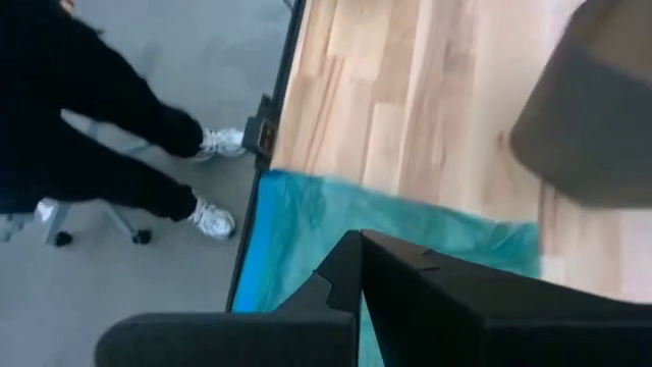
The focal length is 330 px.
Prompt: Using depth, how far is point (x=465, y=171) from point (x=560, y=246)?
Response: I'd say 140 mm.

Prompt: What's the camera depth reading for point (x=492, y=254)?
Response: The depth is 393 mm.

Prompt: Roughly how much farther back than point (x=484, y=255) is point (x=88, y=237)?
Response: It's 1011 mm deeper.

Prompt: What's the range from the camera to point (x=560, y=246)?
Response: Approximately 392 mm.

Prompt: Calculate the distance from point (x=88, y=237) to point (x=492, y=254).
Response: approx 1594 mm

